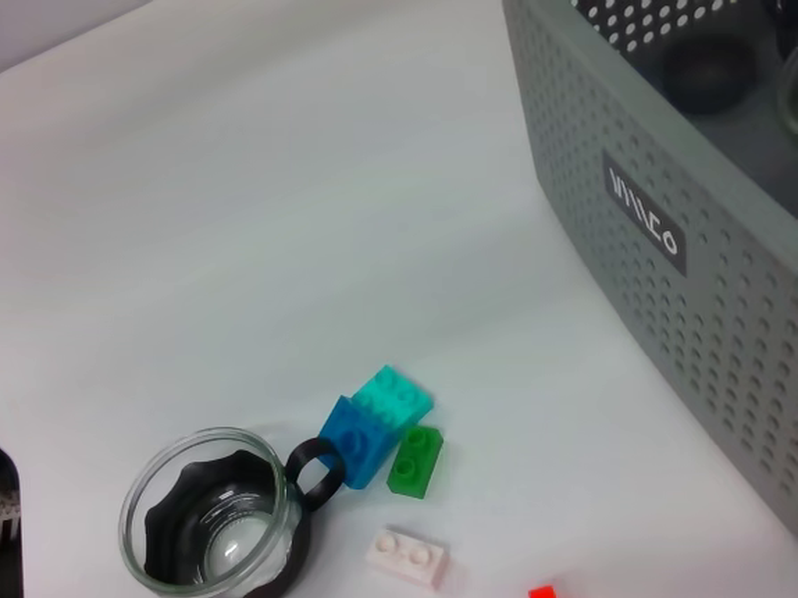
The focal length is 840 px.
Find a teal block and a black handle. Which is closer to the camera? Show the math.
Teal block: at (391, 397), depth ≈ 40.0 cm
Black handle: at (314, 448), depth ≈ 36.3 cm
Depths: 36.3 < 40.0
Answer: black handle
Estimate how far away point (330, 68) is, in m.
0.594
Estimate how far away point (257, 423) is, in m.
0.427
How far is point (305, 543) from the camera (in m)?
0.356
